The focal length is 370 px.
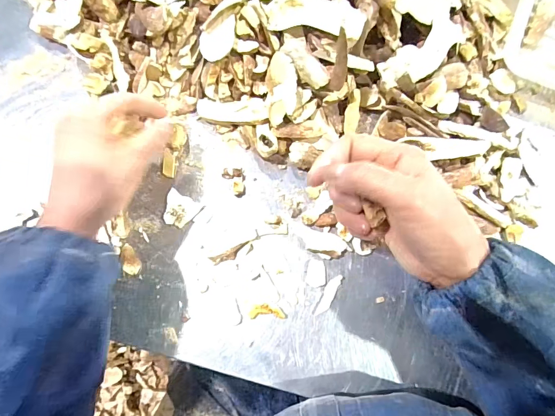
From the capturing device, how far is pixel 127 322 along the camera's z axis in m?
0.32

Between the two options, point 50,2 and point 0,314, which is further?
point 50,2

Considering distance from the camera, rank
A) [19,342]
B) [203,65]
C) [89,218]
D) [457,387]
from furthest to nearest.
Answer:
[203,65], [457,387], [89,218], [19,342]

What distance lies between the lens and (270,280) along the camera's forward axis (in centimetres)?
32.7

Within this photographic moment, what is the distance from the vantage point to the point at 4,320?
0.21m

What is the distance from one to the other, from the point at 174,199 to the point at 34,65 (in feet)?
0.67

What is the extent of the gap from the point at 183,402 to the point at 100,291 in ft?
0.60

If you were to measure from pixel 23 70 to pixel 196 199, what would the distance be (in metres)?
0.23

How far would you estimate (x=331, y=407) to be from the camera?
0.27 metres

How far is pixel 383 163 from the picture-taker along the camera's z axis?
248mm

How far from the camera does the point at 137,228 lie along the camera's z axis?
0.34 meters

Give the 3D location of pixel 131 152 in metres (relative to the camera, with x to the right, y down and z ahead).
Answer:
(-0.109, -0.041, 0.275)

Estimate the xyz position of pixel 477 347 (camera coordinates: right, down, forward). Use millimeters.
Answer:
(123, 86, 227)

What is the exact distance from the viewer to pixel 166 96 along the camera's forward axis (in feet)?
1.19

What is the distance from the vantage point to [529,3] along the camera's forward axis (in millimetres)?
358

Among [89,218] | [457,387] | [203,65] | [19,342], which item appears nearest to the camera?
[19,342]

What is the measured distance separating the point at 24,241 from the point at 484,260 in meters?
0.28

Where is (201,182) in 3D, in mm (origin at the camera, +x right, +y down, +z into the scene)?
(-72, -24, 346)

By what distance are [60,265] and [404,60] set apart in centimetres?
31.4

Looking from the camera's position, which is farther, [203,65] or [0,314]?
[203,65]

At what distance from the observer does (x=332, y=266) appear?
33.0 centimetres

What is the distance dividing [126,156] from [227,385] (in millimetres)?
251

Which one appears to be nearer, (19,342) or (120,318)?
(19,342)
